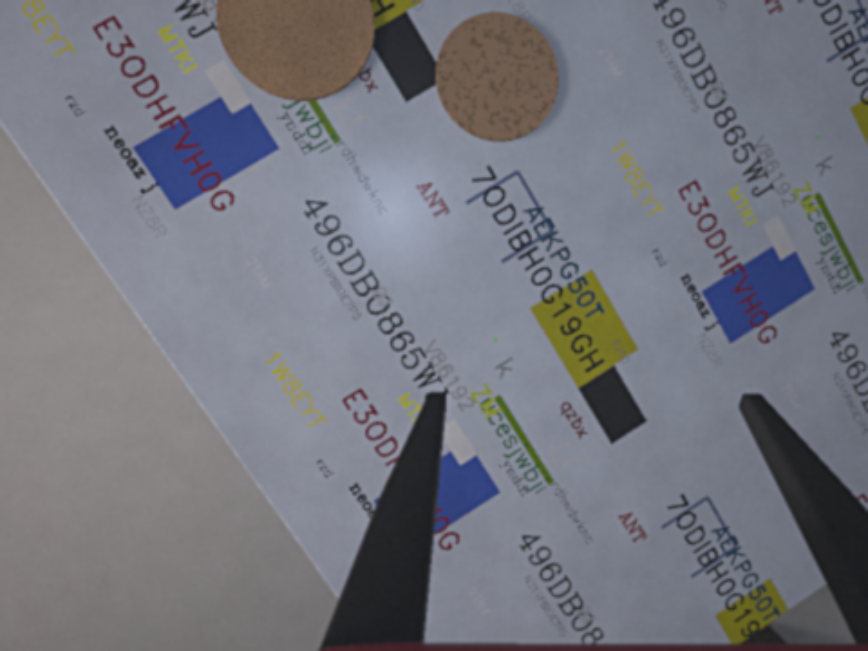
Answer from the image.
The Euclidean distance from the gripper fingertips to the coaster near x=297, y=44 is 334 millimetres.
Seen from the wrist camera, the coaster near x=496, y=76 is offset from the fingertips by 23 millimetres left.
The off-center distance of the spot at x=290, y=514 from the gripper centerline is 169 millimetres left.
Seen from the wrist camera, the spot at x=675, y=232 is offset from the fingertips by 109 millimetres right.
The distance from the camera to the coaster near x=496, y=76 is 371 millimetres.
